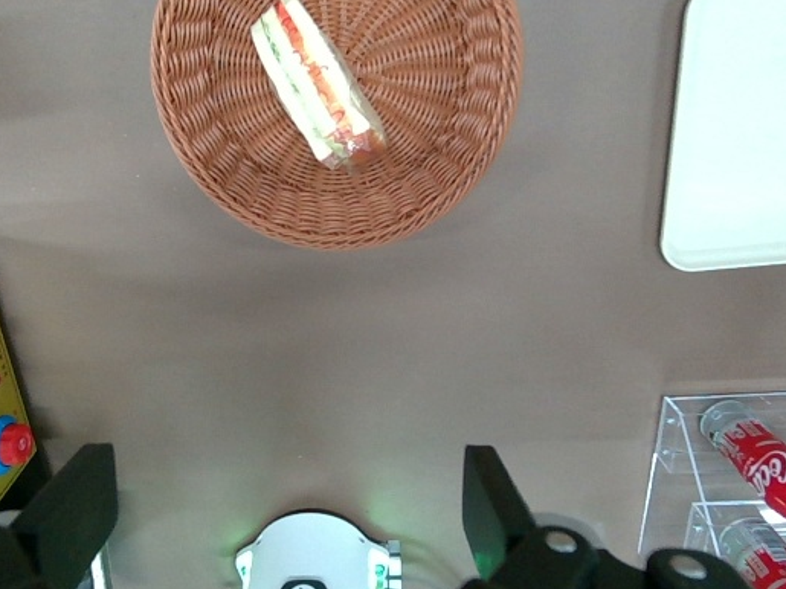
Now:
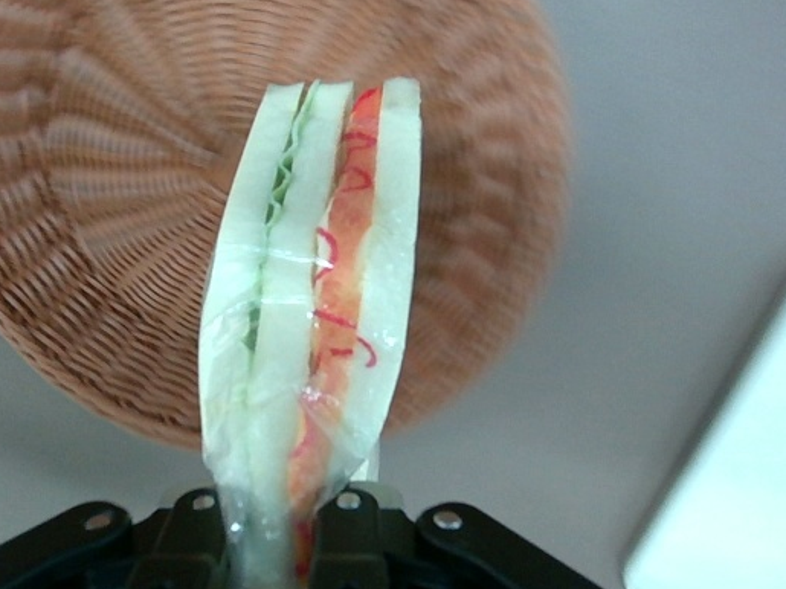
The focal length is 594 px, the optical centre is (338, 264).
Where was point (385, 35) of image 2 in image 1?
out of view
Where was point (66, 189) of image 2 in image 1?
[236, 125]
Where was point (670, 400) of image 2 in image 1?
[641, 119]
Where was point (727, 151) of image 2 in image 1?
out of view
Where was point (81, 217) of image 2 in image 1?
[249, 139]
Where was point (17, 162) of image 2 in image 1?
[207, 117]
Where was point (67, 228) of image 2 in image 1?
[243, 149]
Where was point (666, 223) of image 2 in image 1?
[590, 7]
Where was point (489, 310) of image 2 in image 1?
[500, 88]
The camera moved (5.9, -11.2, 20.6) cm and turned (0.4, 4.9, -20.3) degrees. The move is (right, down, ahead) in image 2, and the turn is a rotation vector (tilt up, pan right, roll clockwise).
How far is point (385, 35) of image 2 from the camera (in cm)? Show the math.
Same point in image 1: out of view, so can't triangulate
Estimated depth ≈ 27.7 cm
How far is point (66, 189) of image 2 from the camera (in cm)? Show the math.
Same point in image 1: (236, 125)
Lens distortion: small
Without the rotation = (236, 125) rotated by (-0.4, -4.9, 20.3) degrees = (239, 91)
Parallax in x = 239 − 66 = 173 px
Pixels from centre = 239 − 338 = -99 px
Depth = (focal length × move right − pixels from centre × move ahead) / parallax = (594 × 5.9 − (-99) × 20.6) / 173 = (3504.6 − (-2039.4)) / 173 = 5544 / 173 = 32.0 cm
